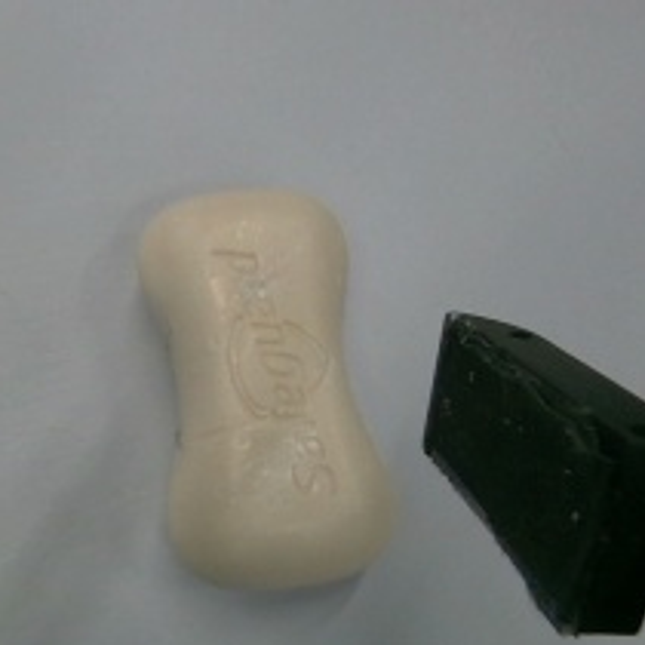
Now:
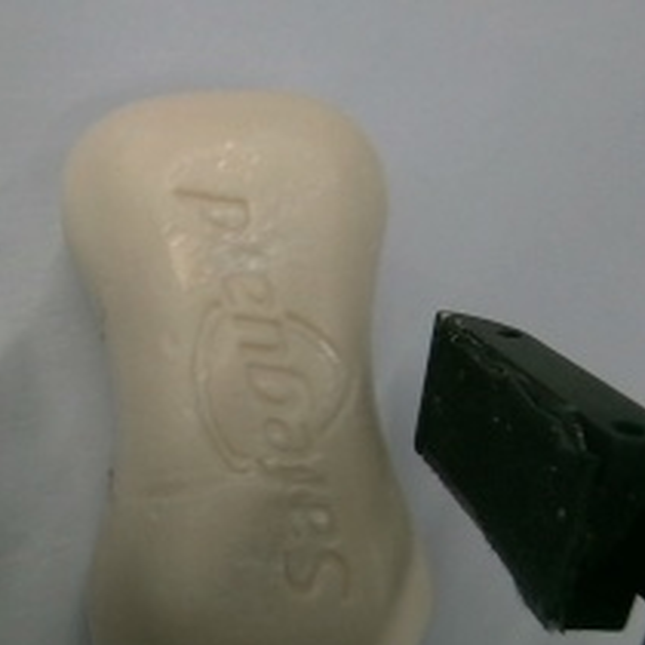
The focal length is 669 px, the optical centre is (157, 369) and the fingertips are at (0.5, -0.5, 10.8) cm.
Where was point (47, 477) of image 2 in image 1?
[132, 449]
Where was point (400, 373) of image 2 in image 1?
[382, 371]
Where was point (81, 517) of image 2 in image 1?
[155, 476]
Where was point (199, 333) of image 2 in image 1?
[231, 335]
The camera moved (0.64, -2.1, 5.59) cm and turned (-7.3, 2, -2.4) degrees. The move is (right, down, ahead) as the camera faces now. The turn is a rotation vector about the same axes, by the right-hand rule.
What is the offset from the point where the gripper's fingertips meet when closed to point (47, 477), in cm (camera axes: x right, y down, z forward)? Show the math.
In image 1: (132, 449)
Lens distortion: small
Without the rotation = (132, 449) rotated by (7.3, -2, 2.4) degrees = (107, 362)
Shift in y = 362 - 477 = -115 px
Pixels from centre = 362 - 369 = -7 px
Depth = (focal length × move down - pixels from centre × move ahead) / shift = (669 × (-2.1) - (-7) × 5.59) / (-115) = (-1404.9 - (-39.13)) / (-115) = -1365.77 / (-115) = 11.9 cm
Right of the camera = (x - centre x) × depth / focal length = (47 - 157) × 11.9 / 669 = -2.0 cm
Down from the camera = (y - centre y) × depth / focal length = (477 - 369) × 11.9 / 669 = 1.9 cm
From the fingertips = (right, down, depth) - fingertips = (-2.0, 1.9, 11.9) - (0.5, -0.5, 10.8) = (-2.5, 2.4, 1.1) cm
Between the fingers? no
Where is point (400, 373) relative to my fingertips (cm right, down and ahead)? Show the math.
In image 1: (382, 371)
Lens distortion: small
Without the rotation = (382, 371) rotated by (7.3, -2, 2.4) degrees = (359, 295)
Shift in y = 295 - 373 = -78 px
Pixels from centre = 295 - 369 = -74 px
Depth = (focal length × move down - pixels from centre × move ahead) / shift = (669 × (-2.1) - (-74) × 5.59) / (-78) = (-1404.9 - (-413.66)) / (-78) = -991.24 / (-78) = 12.7 cm
Right of the camera = (x - centre x) × depth / focal length = (400 - 157) × 12.7 / 669 = 4.6 cm
Down from the camera = (y - centre y) × depth / focal length = (373 - 369) × 12.7 / 669 = 0.1 cm
From the fingertips = (right, down, depth) - fingertips = (4.6, 0.1, 12.7) - (0.5, -0.5, 10.8) = (4.1, 0.6, 1.9) cm
Between the fingers? no
